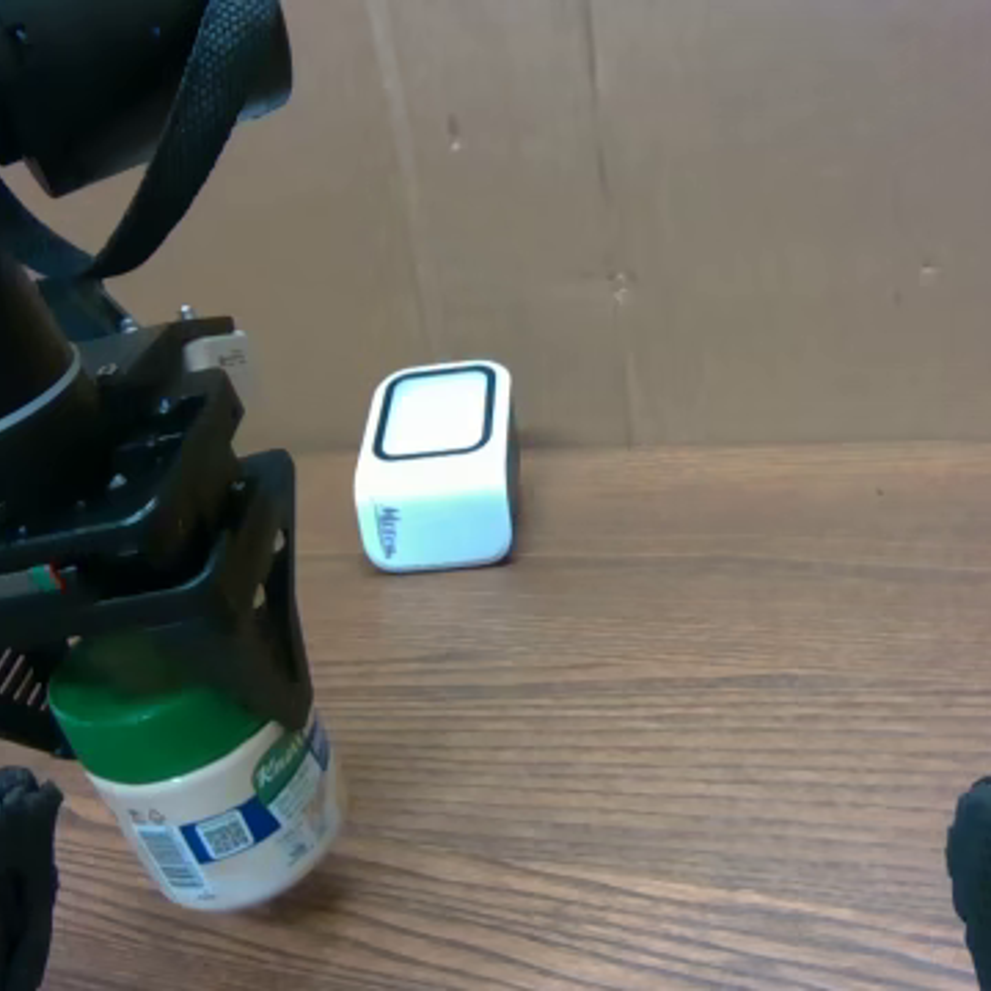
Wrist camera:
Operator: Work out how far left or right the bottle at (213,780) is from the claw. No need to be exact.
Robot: Left 9cm
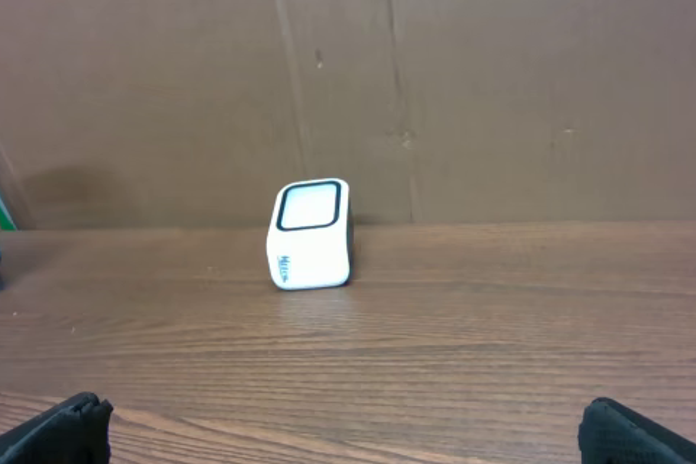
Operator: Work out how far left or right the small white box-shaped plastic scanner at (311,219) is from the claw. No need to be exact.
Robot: Left 5cm
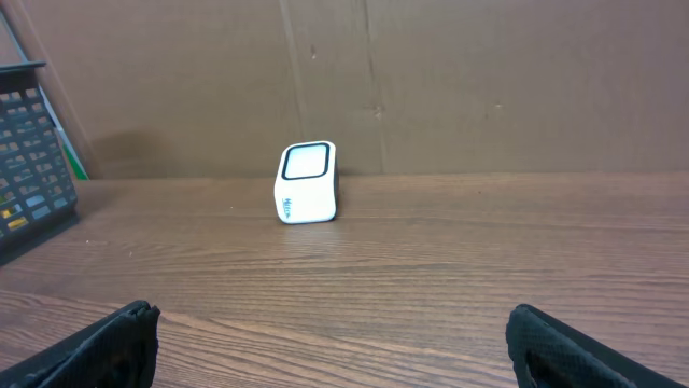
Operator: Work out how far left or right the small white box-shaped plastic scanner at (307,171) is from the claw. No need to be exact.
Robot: Left 5cm
